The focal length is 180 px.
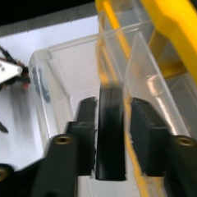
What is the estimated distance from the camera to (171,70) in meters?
0.200

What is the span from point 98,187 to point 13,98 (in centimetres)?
28.0

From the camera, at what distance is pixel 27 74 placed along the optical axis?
35.1 cm

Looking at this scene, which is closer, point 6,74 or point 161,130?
point 161,130

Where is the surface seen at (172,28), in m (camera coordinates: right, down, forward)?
(0.047, -0.045, 0.114)

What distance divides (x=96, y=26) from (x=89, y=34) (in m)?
0.031

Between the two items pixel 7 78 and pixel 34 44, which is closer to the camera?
pixel 7 78

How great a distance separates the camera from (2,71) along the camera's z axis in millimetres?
273

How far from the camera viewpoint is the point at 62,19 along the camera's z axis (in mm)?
1067

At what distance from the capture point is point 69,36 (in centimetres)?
48.1

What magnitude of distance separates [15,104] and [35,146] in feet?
0.373

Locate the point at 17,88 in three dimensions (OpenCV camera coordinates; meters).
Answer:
(-0.198, -0.025, 0.433)

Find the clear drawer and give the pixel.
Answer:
[57,82]

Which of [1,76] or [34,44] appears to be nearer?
[1,76]

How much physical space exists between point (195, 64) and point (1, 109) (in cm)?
42.3

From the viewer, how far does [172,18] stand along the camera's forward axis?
0.109 meters

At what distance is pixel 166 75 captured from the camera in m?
0.199

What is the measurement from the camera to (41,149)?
38.1 cm
